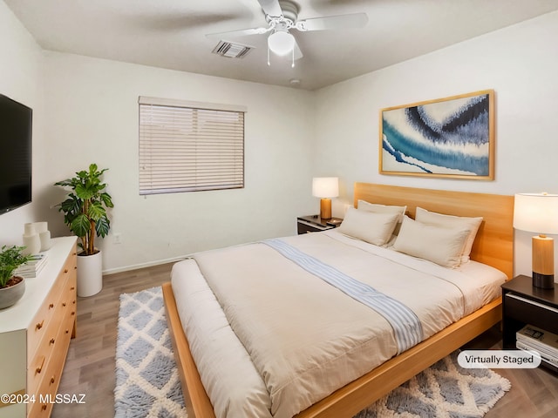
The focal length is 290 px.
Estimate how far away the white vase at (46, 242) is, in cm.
221.7
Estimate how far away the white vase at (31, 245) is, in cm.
199.1
